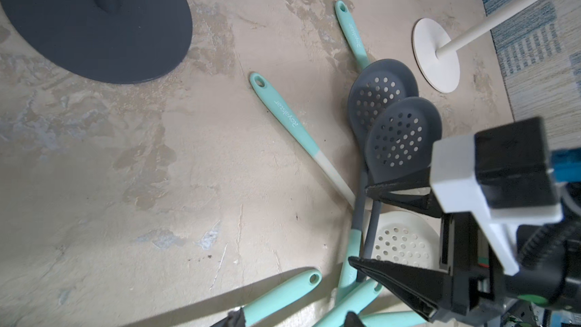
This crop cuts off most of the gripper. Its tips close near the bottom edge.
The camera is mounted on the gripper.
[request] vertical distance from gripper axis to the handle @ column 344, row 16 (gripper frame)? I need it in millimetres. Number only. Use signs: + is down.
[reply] -150
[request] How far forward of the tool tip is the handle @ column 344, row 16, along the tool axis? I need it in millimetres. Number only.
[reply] 340
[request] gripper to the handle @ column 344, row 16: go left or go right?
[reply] right
